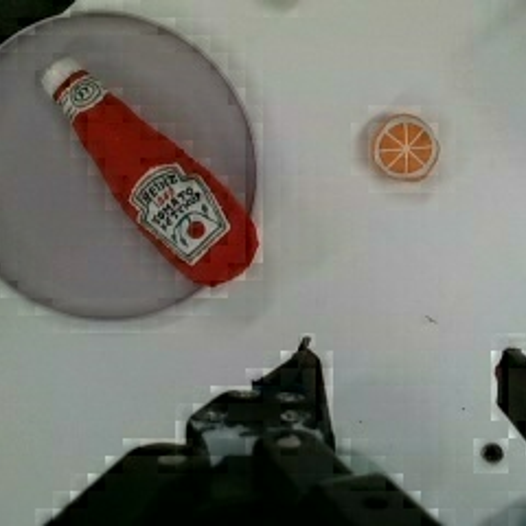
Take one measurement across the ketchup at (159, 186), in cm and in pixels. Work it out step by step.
True size ≈ 21.3 cm
Endpoints: (47, 74), (243, 271)
Apparent size = √((243 - 47)² + (271 - 74)²) = 278 px
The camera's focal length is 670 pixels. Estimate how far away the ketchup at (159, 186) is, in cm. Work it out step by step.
Distance = focal length × true size / apparent size = 670 × 21.3 / 278 = 51.3 cm
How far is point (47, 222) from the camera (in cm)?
52.4
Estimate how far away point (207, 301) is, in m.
0.543
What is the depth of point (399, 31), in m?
0.546
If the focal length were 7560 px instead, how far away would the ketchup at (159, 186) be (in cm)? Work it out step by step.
Distance = focal length × true size / apparent size = 7560 × 21.3 / 278 = 579.2 cm
